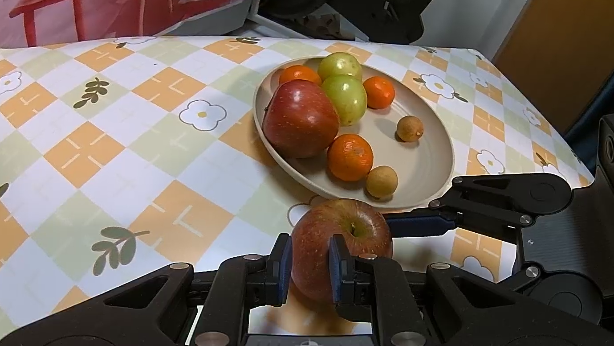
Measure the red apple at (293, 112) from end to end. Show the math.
Actual size ≈ 5.8 cm
Endpoints: (276, 89), (321, 150)
Size in pixels = √((321 − 276)² + (150 − 89)²) = 76 px
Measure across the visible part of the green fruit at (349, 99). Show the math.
Actual size ≈ 4.5 cm
Endpoints: (336, 75), (359, 119)
Size in pixels = √((359 − 336)² + (119 − 75)²) = 50 px
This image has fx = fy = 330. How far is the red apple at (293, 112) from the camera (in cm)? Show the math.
Depth = focal length × actual size / size in pixels = 330 × 5.8 / 76 = 25.2 cm
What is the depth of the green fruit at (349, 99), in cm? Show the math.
Depth = focal length × actual size / size in pixels = 330 × 4.5 / 50 = 29.7 cm
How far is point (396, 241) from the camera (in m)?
0.254
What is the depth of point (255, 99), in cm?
27.7
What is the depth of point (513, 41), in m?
0.744
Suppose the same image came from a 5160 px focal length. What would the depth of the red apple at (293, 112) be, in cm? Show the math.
Depth = focal length × actual size / size in pixels = 5160 × 5.8 / 76 = 393.8 cm
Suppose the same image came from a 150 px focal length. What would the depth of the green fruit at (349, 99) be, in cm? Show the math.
Depth = focal length × actual size / size in pixels = 150 × 4.5 / 50 = 13.5 cm
